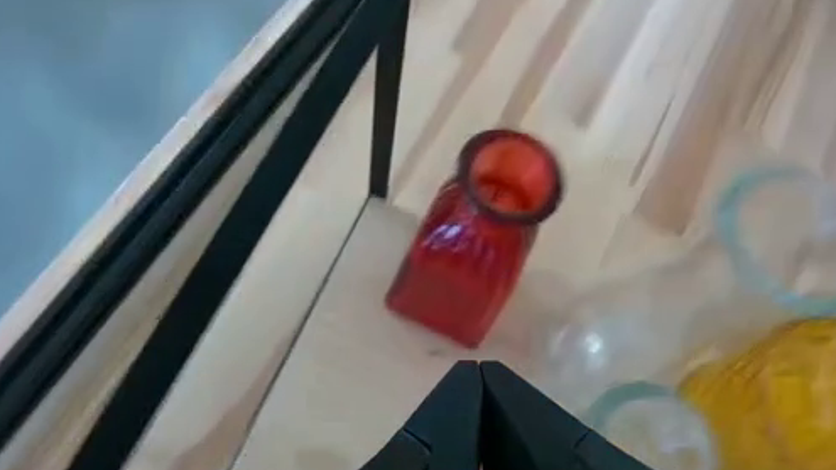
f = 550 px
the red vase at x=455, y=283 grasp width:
4.3 cm.
